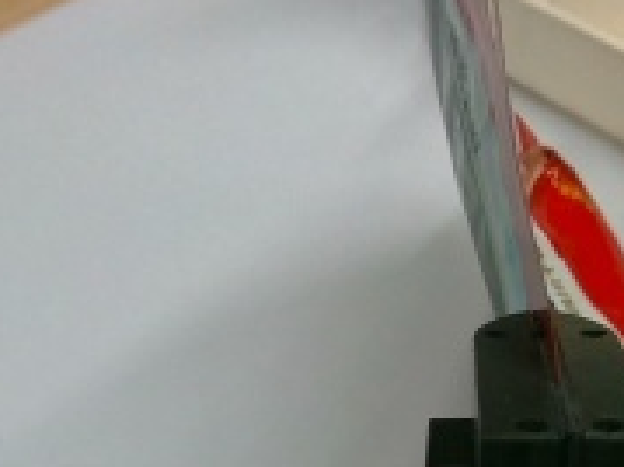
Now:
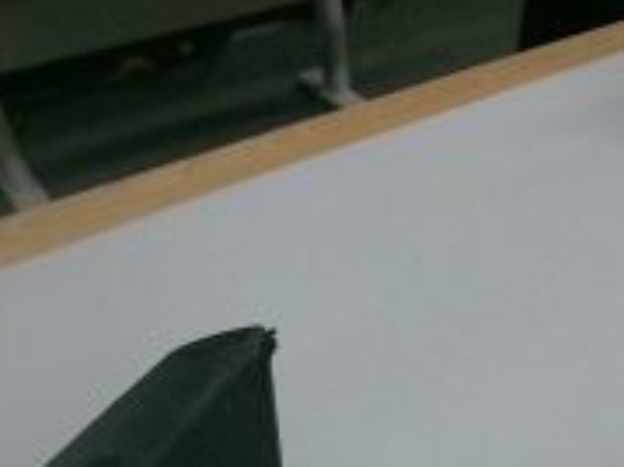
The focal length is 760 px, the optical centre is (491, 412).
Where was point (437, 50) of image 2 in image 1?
out of view
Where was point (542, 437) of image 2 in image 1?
out of view
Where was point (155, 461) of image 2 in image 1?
on the gripper
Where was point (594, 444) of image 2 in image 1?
out of view
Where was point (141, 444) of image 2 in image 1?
on the gripper
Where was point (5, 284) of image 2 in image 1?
out of view
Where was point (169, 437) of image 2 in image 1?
on the gripper
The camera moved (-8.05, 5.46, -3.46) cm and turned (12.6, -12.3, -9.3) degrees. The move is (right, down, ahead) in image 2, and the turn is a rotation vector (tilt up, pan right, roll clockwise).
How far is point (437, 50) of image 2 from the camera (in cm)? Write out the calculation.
Match in image 1: out of view, so can't triangulate
Estimated depth ≈ 218.0 cm
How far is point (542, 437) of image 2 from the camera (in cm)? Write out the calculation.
Match in image 1: out of view, so can't triangulate
Estimated depth ≈ 29.1 cm
